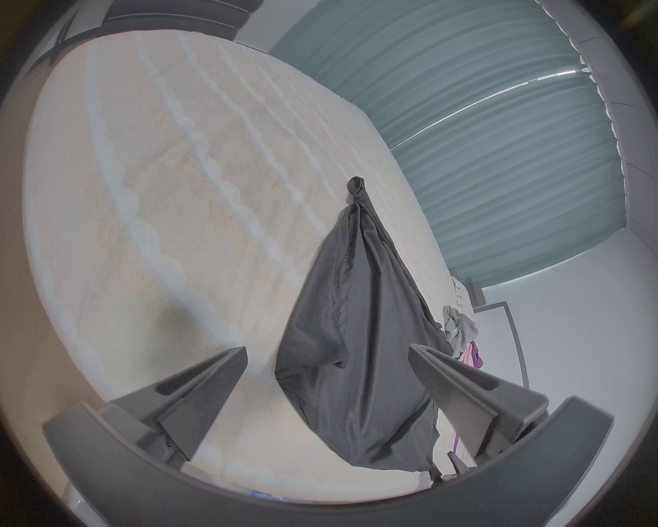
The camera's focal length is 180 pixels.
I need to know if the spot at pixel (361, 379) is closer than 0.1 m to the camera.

Nope.

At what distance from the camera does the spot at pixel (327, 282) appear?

0.183 m.

